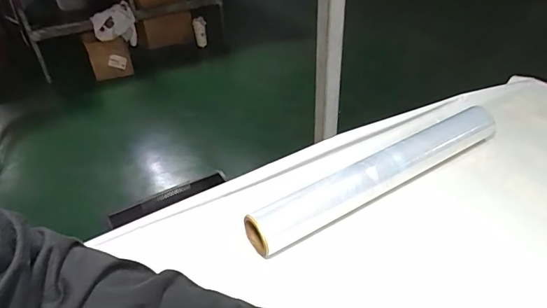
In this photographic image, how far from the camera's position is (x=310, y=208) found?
0.594m

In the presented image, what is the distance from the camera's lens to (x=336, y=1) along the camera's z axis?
58.0 centimetres

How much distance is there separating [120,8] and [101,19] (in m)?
0.119

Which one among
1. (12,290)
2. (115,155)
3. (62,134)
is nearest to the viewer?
(12,290)

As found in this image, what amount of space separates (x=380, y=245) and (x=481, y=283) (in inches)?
6.89

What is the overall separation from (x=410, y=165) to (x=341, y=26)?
0.251 metres

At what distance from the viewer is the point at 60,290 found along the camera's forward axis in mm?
281

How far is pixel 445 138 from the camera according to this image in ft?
2.357

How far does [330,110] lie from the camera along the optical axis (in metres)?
0.705

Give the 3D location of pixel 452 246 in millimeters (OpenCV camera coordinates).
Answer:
(303, 156, 700)

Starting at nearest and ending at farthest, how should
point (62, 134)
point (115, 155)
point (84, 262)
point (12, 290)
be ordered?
point (12, 290)
point (84, 262)
point (115, 155)
point (62, 134)

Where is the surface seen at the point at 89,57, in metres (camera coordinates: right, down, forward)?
(-1.030, -0.541, 2.309)

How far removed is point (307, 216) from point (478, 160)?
0.360m

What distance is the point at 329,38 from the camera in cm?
63.0

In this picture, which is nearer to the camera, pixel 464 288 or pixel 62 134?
pixel 464 288

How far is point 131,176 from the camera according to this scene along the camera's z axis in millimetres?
1723

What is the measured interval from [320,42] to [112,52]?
194.3 cm

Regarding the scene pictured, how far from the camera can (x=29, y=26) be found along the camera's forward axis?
6.972ft

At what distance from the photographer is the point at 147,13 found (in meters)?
2.292

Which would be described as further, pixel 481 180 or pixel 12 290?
pixel 481 180

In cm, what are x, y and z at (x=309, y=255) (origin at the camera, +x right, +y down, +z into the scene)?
(6.2, 17.6, 71.3)

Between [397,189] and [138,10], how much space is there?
81.06 inches

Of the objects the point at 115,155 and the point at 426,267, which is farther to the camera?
the point at 115,155
